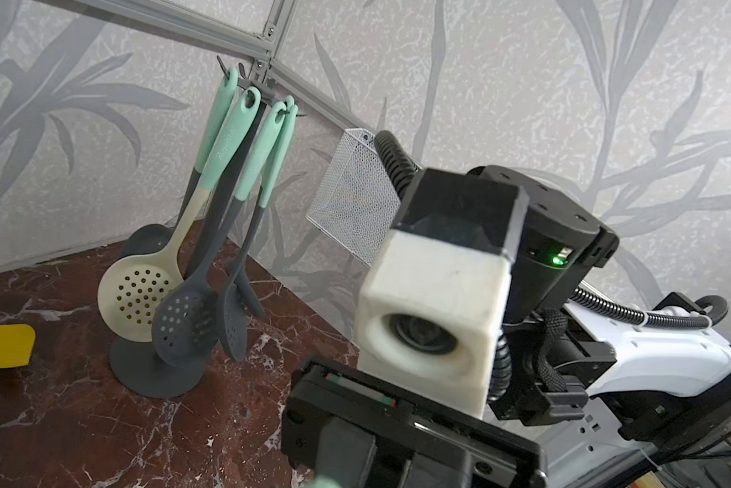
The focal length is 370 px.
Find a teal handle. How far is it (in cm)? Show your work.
Pixel: (225, 92)
Endpoints: (195, 170), (235, 68)
Span in pixels = √((235 − 195)² + (170 − 68)²) = 110 px
True span ≈ 11.3 cm
Distance from the camera = focal length × true span / span in pixels = 370 × 11.3 / 110 = 38.0 cm
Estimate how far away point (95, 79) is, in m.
0.546
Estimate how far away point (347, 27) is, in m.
0.712
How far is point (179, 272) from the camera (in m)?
0.478
